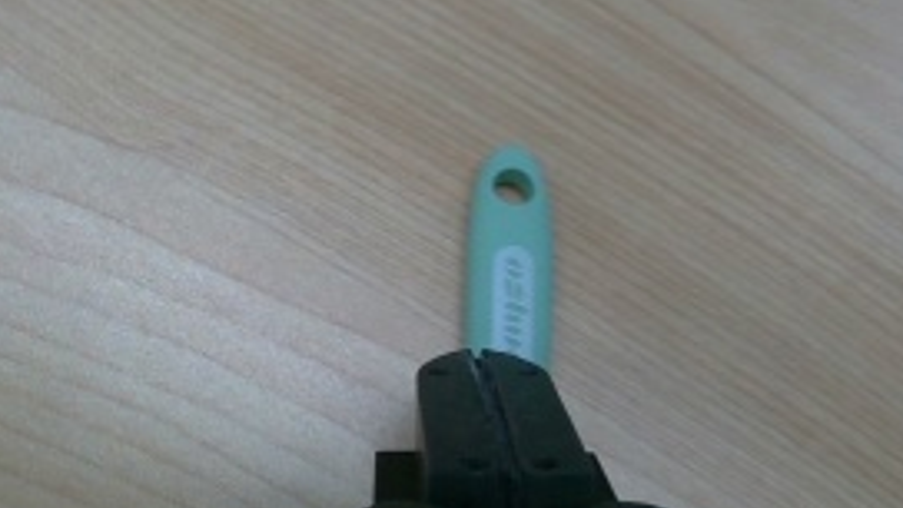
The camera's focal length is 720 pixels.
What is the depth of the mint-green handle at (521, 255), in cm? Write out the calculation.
Real size ≈ 1.5 cm
Edge pixels: (469, 255), (552, 255)
Apparent size = 552 - 469 = 83 px
Depth = focal length × real size / apparent size = 720 × 1.5 / 83 = 13.0 cm
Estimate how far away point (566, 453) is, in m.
0.081
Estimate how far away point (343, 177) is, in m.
0.135
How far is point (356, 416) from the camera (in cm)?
12.5
